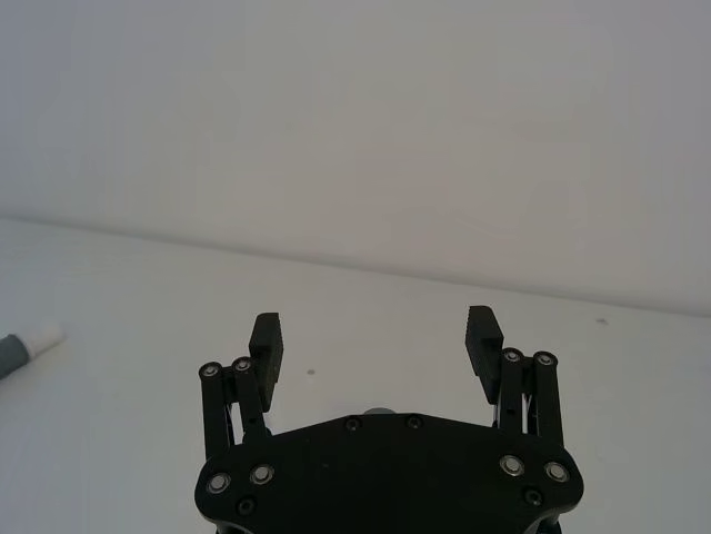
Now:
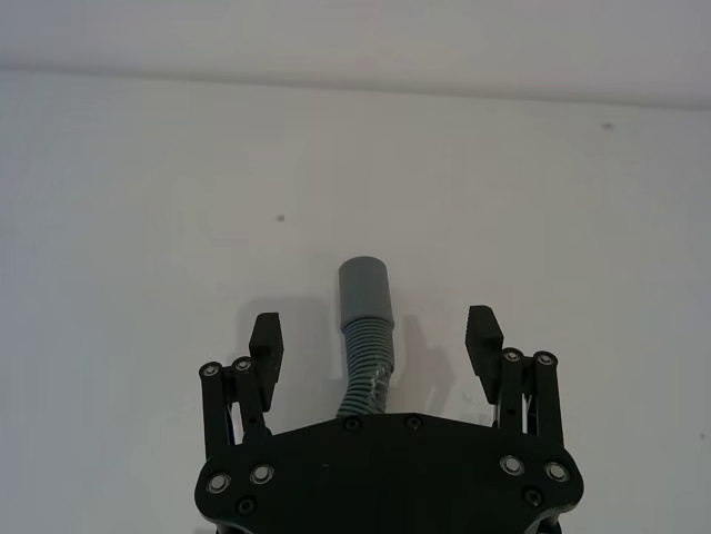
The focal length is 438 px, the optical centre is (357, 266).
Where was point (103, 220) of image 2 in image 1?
[153, 358]
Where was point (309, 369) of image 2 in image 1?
hidden
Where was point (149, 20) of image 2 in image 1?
[223, 208]
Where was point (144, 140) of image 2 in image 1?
[200, 297]
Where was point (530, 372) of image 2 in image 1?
on the gripper
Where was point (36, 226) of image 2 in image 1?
[95, 357]
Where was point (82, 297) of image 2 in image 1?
[120, 424]
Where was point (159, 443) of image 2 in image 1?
out of view
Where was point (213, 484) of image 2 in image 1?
on the gripper
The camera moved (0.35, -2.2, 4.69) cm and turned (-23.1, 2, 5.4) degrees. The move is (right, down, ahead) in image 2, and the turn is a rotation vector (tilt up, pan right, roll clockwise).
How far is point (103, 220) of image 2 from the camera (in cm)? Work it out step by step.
Match in image 1: (153, 358)
Lens distortion: small
With the camera's turn undone = (153, 358) rotated by (23.1, -2, -5.4) degrees = (138, 199)
Shift in x = 138 - 103 = 35 px
Pixels from centre = 138 - 357 = -219 px
Depth = (focal length * move right - pixels from centre * move ahead) / shift = (438 * 0.35 - (-219) * 4.69) / 35 = (153.3 - (-1027.11)) / 35 = 1180.41 / 35 = 33.7 cm
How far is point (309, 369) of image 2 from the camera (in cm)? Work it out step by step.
Match in image 1: hidden, so can't triangulate
Depth by eye: about 26.1 cm
